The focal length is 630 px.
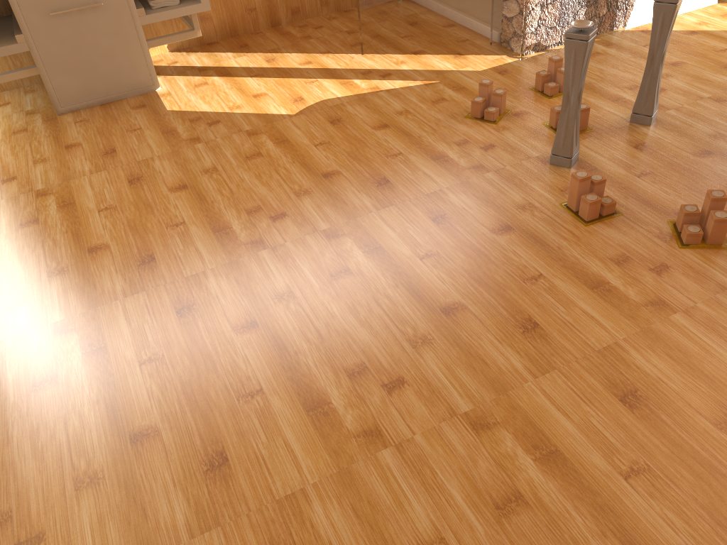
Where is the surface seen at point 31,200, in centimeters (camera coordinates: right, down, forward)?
(-123, -27, 233)

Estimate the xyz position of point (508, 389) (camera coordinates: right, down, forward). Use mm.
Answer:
(338, 274, 1468)

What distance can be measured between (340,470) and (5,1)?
2.90m

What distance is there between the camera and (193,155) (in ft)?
8.20

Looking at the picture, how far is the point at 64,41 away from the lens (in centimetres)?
275

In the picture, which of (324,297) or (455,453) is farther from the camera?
(324,297)

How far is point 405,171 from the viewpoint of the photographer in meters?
2.26

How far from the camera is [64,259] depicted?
202cm

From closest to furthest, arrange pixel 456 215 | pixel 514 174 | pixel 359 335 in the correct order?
pixel 359 335 < pixel 456 215 < pixel 514 174

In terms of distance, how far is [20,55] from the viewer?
314 centimetres

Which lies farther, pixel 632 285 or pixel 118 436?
pixel 632 285

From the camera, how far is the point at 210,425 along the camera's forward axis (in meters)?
1.46

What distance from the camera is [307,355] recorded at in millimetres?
1609

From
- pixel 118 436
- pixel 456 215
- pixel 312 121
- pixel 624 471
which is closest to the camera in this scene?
pixel 624 471

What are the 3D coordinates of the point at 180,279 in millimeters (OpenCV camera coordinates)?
(-549, 22, 1892)

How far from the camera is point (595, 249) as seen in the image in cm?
183

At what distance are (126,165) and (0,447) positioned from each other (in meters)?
1.31

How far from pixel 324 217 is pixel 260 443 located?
2.90 ft

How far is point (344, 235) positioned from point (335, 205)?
7.2 inches

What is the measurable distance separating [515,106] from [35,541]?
2.21m

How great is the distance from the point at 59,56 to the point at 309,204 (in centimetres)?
150

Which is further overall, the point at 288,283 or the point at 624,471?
the point at 288,283

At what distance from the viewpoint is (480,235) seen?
1.93 meters
